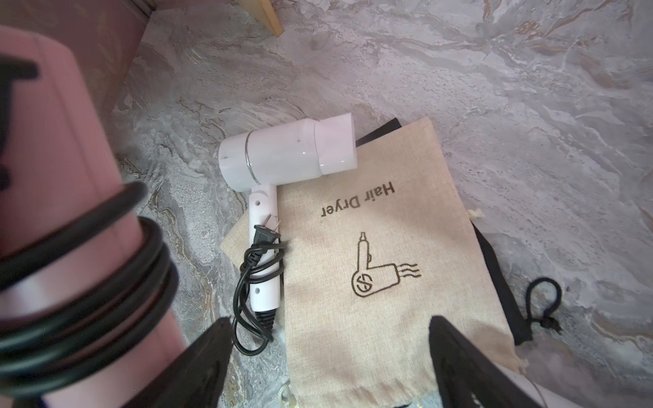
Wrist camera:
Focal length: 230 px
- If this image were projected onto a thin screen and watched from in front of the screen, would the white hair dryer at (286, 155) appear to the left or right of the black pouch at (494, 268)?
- left
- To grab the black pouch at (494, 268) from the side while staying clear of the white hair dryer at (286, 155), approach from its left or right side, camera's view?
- right
